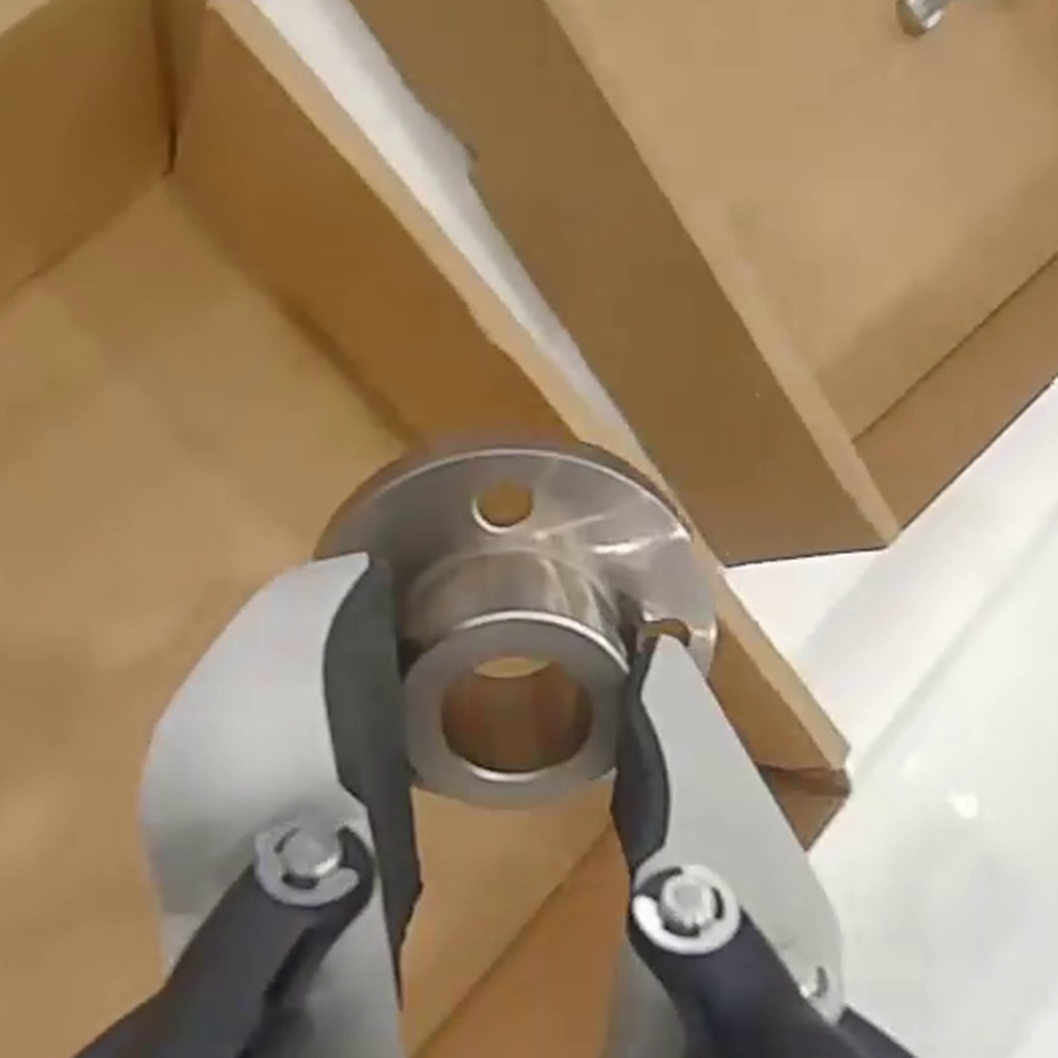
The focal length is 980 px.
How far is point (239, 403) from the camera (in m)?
0.24
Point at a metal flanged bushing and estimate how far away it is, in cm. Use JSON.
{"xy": [536, 566], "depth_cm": 12.2}
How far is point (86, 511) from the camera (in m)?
0.23
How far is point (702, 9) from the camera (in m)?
0.29
